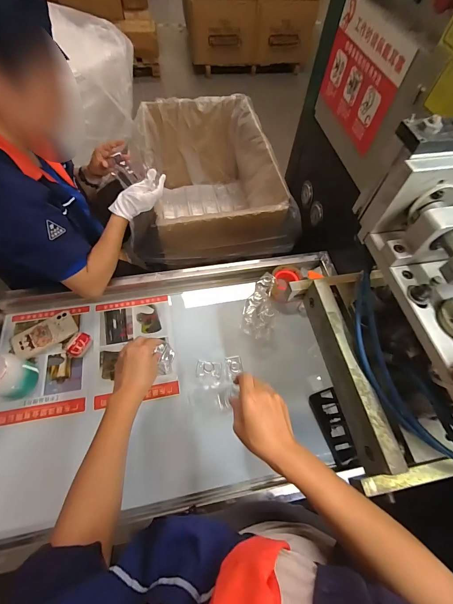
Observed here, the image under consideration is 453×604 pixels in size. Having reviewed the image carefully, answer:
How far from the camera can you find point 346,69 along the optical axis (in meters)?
0.657

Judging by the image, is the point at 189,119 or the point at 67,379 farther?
the point at 189,119

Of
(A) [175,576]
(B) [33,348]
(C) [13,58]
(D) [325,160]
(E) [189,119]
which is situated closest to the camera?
(A) [175,576]

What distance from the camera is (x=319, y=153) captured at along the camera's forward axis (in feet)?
2.835

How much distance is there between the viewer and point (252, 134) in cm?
103.1

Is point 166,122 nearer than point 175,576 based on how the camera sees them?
No

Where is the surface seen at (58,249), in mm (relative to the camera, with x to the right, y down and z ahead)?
(-393, -123, 656)

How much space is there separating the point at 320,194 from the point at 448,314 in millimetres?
693

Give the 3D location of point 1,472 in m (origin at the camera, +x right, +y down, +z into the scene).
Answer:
(-0.519, 0.395, 0.647)

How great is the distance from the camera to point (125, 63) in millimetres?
1074

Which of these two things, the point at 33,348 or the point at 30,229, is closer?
the point at 30,229

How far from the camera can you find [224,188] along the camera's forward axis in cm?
133.6

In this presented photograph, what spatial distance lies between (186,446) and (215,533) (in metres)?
0.416

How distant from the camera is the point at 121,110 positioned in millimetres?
1101

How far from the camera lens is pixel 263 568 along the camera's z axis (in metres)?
0.229

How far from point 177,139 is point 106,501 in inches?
48.11

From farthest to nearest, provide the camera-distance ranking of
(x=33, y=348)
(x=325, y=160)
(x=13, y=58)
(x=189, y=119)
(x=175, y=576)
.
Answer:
1. (x=189, y=119)
2. (x=325, y=160)
3. (x=33, y=348)
4. (x=13, y=58)
5. (x=175, y=576)

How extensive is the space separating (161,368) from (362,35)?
34.35 inches

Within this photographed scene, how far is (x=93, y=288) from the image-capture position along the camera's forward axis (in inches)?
28.06

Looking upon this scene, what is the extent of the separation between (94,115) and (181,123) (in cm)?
34.5

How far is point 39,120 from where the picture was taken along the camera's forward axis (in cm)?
64.2

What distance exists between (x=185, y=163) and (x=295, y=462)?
123.3 centimetres

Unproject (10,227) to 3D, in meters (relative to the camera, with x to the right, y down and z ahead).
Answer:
(-0.453, -0.156, 0.588)
